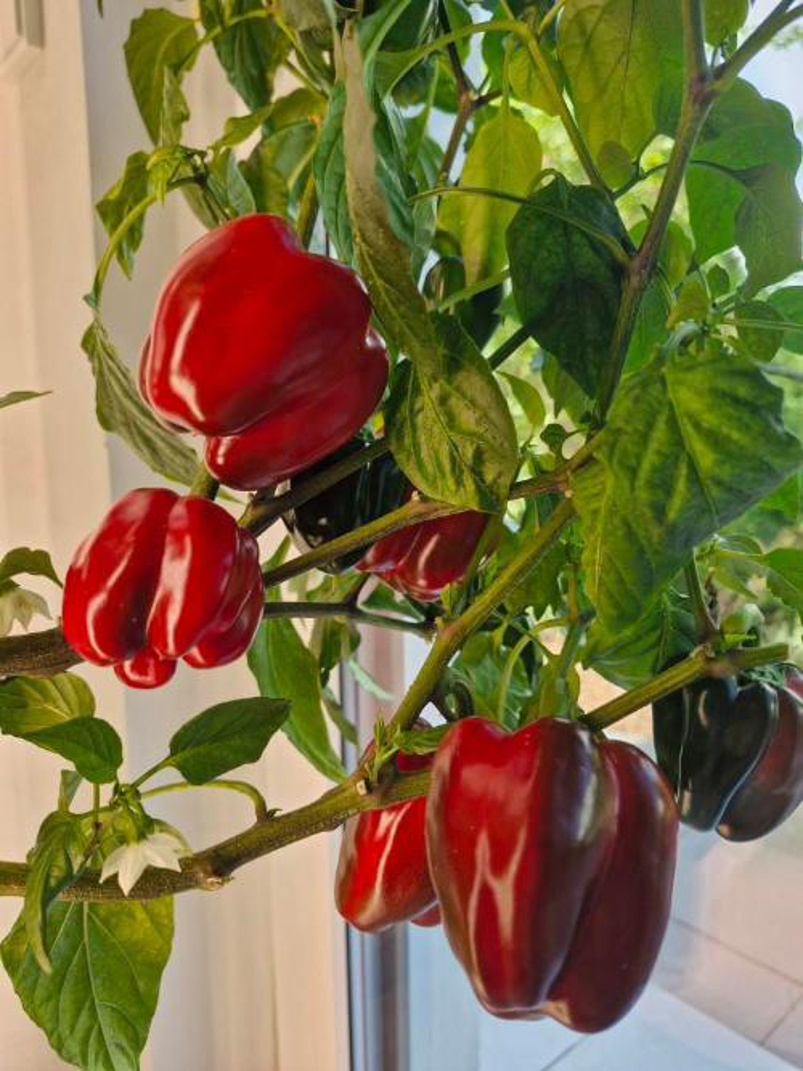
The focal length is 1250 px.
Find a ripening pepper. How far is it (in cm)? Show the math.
Location: (551, 866)
Edge pixels: (519, 731), (590, 1030)
Size in pixels = √((590 − 519)² + (1030 − 731)²) = 307 px
True size ≈ 9.4 cm
Distance = focal length × true size / size in pixels = 1250 × 9.4 / 307 = 38.3 cm
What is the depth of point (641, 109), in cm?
46.9
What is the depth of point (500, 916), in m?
0.37
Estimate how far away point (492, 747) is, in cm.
39.1
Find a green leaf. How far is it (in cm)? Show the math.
Location: (379, 228)
Edge pixels: (347, 26), (411, 360)
Size in pixels = √((411 − 347)² + (360 − 26)²) = 340 px
True size ≈ 9.2 cm
Distance = focal length × true size / size in pixels = 1250 × 9.2 / 340 = 33.8 cm
